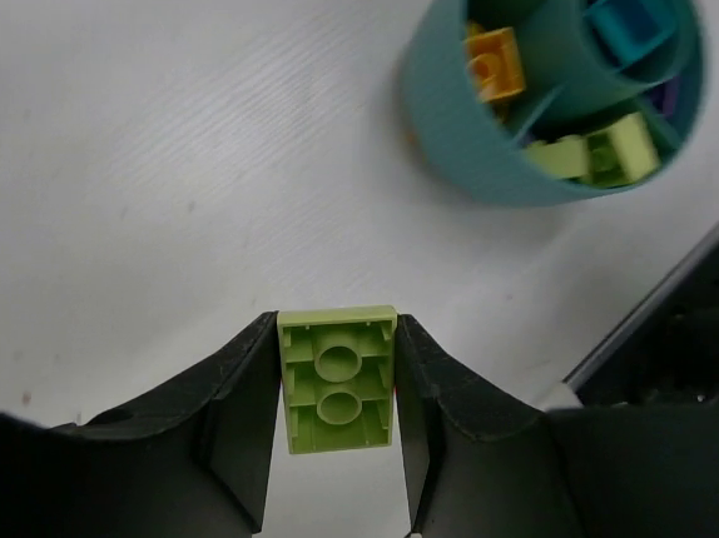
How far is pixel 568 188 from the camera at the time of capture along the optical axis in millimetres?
230

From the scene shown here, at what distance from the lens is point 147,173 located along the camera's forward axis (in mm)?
264

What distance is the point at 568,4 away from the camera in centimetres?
21.2

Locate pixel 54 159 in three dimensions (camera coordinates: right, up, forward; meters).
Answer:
(-0.158, 0.057, 0.250)

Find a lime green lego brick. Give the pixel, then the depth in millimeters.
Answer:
(337, 378), 136 millimeters

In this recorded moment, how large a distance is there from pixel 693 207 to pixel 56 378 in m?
0.449

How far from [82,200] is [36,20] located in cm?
9.4

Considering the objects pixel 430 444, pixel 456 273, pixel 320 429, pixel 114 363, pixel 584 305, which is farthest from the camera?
pixel 584 305

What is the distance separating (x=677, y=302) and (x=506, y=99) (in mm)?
235

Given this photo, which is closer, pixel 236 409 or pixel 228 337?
pixel 236 409

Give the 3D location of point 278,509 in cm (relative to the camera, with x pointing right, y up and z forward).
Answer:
(-4.7, -14.0, 28.2)

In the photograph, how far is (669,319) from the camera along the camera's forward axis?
36.0cm

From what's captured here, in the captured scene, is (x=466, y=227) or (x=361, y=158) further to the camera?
(x=466, y=227)

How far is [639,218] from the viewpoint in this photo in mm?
364

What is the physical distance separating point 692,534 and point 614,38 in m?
0.247

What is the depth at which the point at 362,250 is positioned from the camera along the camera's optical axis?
0.983 feet

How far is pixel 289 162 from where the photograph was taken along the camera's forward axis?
287mm

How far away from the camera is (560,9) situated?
0.218m
